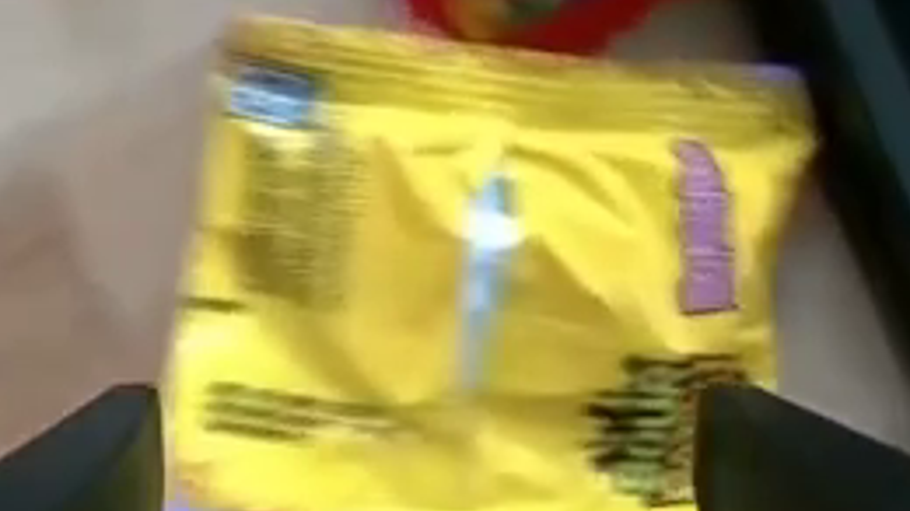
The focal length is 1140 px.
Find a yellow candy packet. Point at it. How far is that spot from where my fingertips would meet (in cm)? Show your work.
Where the fingertips would meet: pixel (447, 429), depth ~ 10.9 cm
Yellow candy packet: pixel (481, 271), depth ~ 14.7 cm
Forward = object depth - fingertip depth = 14.7 - 10.9 = 3.8 cm
Right of the fingertips ~ 0.8 cm
Down from the fingertips ~ -1.4 cm
Total distance = sqrt(forward**2 + right**2 + down**2) = sqrt(3.8**2 + 0.8**2 + (-1.4)**2) = 4.1 cm
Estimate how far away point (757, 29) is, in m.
0.16
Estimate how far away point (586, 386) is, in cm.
14.9
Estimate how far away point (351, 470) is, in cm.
14.9
